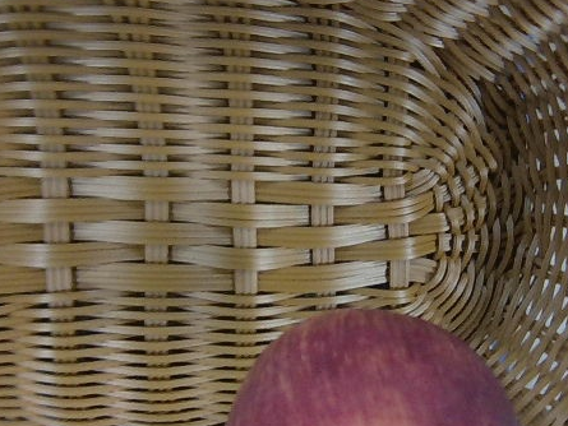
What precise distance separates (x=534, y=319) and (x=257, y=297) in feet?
0.388

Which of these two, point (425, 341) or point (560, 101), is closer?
point (425, 341)

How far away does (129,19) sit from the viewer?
211mm

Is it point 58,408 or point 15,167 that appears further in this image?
point 58,408

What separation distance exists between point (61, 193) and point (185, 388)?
3.58 inches

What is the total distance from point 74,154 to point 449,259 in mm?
152

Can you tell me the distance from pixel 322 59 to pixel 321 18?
1.4 cm

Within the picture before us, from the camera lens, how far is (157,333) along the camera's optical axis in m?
0.230

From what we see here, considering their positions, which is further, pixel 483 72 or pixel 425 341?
pixel 483 72

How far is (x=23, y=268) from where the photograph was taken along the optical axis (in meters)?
0.220

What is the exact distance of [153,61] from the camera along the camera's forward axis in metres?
0.211

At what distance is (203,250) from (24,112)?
7.7 centimetres

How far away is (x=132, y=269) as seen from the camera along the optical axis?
224 millimetres

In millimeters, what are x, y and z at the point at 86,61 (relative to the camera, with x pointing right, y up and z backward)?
(-67, 51, -210)

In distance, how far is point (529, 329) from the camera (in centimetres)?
24.4

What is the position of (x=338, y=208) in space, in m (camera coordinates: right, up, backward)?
(0.022, 0.002, -0.233)

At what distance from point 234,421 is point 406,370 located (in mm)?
38

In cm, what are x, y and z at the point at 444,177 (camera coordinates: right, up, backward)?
(6.5, 1.4, -23.5)

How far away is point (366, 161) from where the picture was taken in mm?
229

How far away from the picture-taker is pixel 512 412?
121 millimetres

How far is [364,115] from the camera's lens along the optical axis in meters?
0.227

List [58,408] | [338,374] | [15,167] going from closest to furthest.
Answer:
[338,374]
[15,167]
[58,408]

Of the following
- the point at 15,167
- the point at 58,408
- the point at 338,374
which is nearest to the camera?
the point at 338,374
